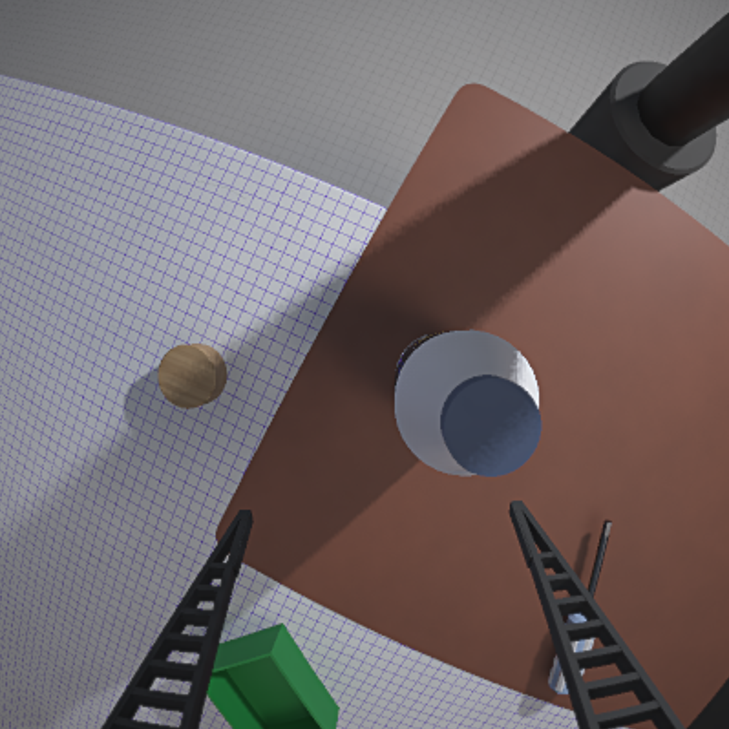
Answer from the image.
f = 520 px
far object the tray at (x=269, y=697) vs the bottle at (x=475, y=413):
the tray
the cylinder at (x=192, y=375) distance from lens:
31.6 centimetres
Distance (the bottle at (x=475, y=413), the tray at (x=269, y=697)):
33.8 centimetres
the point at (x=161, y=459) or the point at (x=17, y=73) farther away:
the point at (x=17, y=73)
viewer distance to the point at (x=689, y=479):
32.2 centimetres
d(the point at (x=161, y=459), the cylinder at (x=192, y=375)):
7.6 centimetres
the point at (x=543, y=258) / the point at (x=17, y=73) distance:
169.0 centimetres
